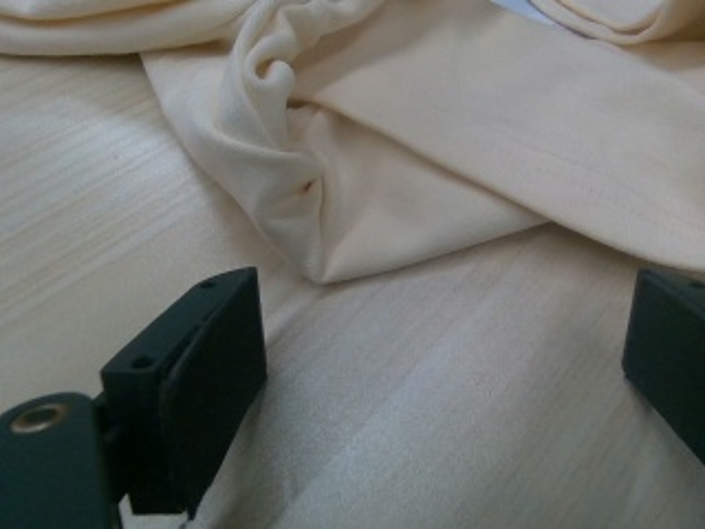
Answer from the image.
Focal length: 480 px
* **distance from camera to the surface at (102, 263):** 12 centimetres
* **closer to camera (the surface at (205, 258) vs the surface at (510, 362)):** the surface at (510, 362)
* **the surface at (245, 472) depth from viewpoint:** 9 centimetres
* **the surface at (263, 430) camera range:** 9 centimetres
